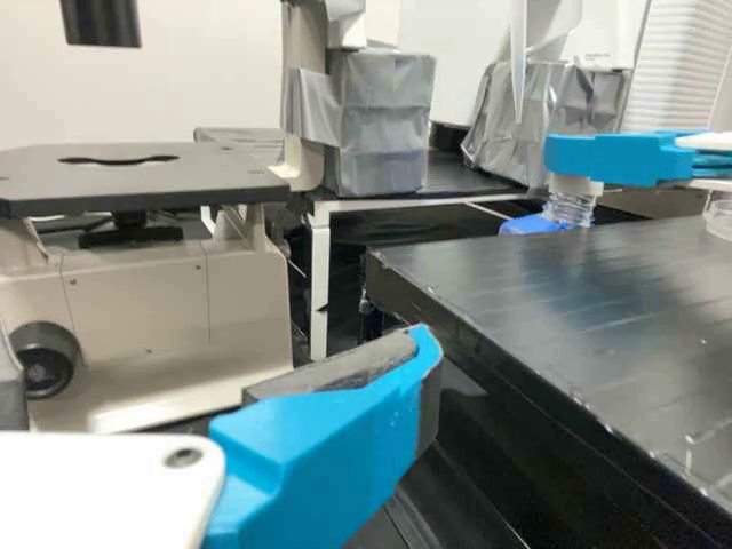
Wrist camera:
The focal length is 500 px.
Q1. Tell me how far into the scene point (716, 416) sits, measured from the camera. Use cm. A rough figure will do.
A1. 17 cm.

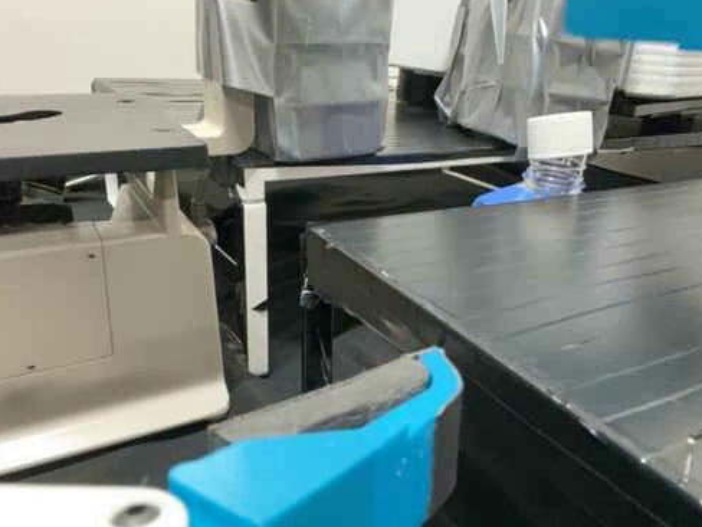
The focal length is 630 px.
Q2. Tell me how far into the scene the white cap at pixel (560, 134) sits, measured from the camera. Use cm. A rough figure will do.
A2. 38 cm.

